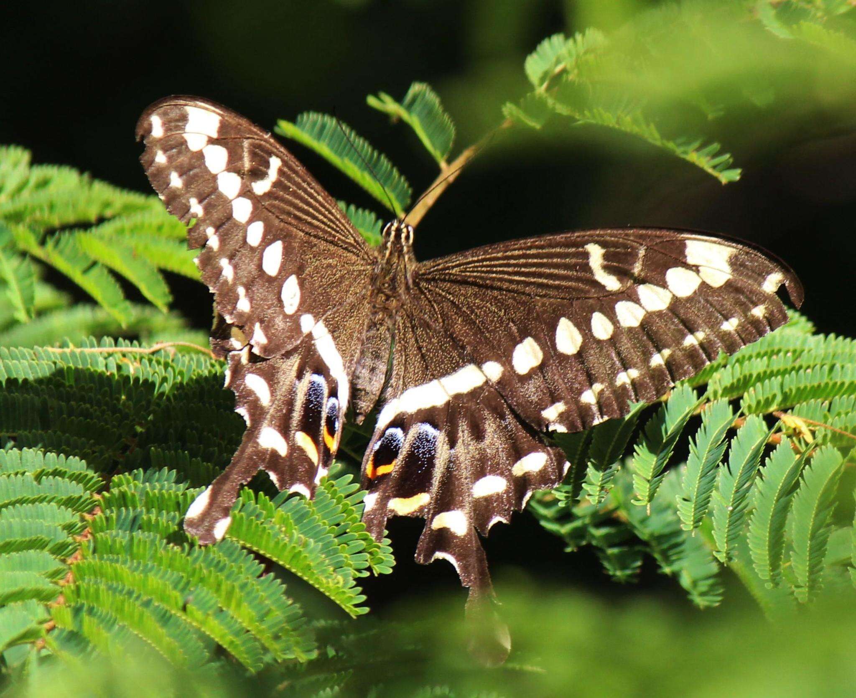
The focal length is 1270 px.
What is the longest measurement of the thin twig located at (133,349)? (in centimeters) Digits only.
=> 2.4
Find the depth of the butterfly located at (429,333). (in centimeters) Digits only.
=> 19.1
